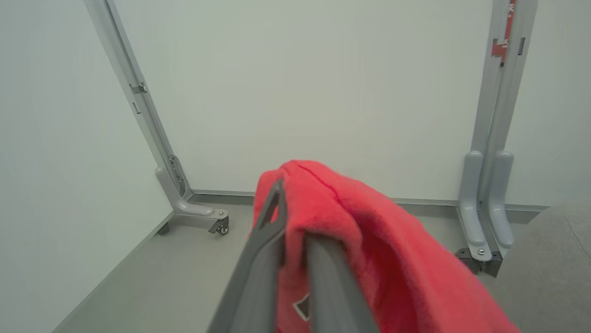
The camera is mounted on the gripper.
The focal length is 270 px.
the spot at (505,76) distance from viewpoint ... 601 millimeters
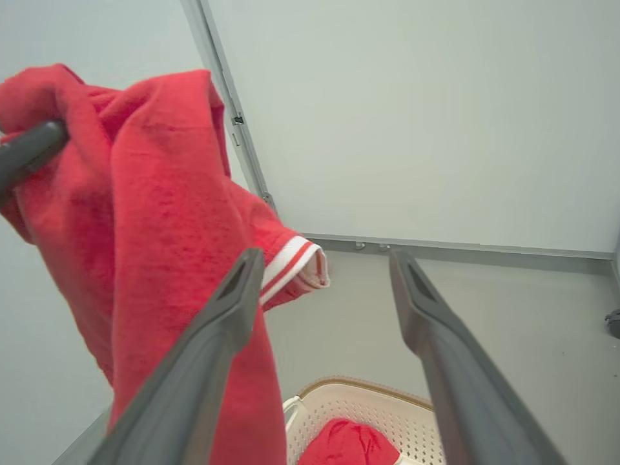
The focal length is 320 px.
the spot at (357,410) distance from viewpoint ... 520 millimeters
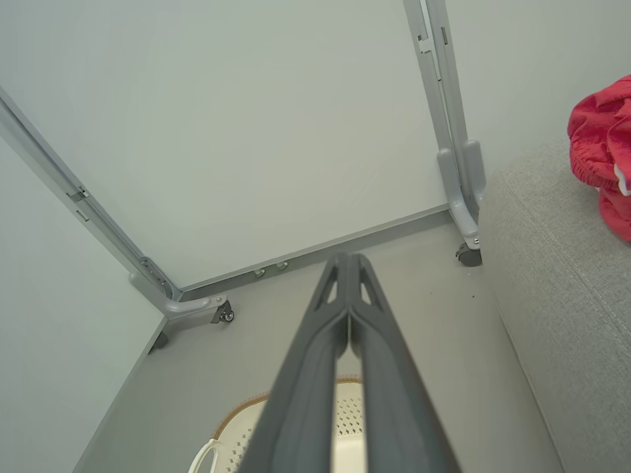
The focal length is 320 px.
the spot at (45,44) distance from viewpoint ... 729 millimeters
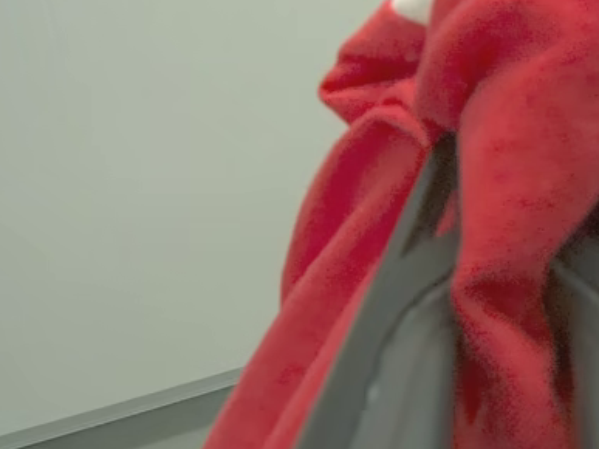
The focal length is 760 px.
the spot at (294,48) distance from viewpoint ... 805 millimeters
